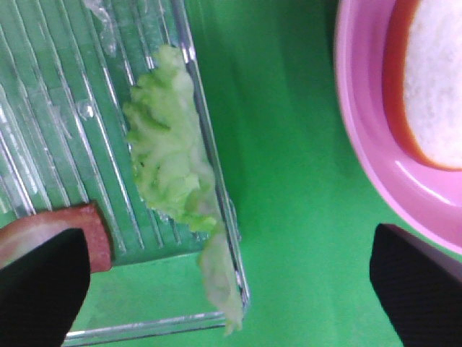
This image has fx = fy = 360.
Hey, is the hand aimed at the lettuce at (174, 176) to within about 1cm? no
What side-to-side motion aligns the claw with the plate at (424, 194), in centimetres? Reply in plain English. The arm's lateral step to align the jaws with the plate at (424, 194) is 9.6cm right.
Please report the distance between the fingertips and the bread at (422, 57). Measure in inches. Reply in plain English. From the end effector fingertips to the bread at (422, 57) it is 4.4in.
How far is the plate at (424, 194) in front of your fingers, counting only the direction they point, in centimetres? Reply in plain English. In the pointing direction, the distance still to close between the jaws and the plate at (424, 194) is 5.5cm.
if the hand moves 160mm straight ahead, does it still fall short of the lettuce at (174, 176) no
